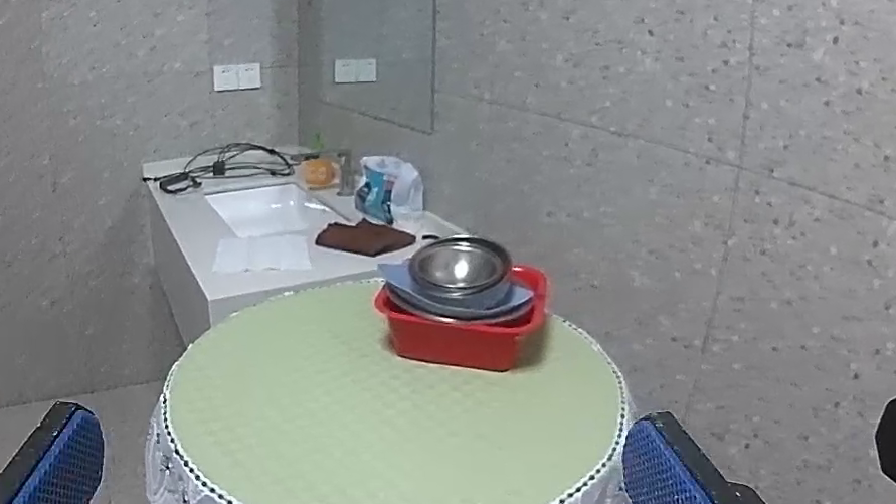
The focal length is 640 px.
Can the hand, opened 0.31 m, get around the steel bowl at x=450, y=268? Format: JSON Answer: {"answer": true}
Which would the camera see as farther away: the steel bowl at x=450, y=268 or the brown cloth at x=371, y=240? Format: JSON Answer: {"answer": "brown cloth"}
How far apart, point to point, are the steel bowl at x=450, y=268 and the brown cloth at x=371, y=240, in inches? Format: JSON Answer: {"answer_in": 22.3}
